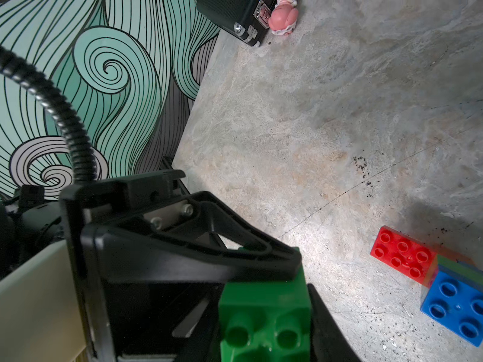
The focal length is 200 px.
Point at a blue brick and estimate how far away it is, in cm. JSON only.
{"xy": [456, 304], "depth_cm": 14.0}
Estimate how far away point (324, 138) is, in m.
0.32
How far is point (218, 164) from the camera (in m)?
0.47
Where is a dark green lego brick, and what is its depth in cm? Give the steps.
Position in the image: (265, 311)
Edges: (219, 317), (310, 313)
Apparent size = sqrt((310 - 219)^2 + (317 - 313)^2) = 91 px
Physical size ≈ 3.3 cm
Distance = focal length * physical size / apparent size = 200 * 3.3 / 91 = 7.3 cm
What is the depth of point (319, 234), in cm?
31.3
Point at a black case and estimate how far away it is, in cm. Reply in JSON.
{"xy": [241, 17], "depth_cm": 37.5}
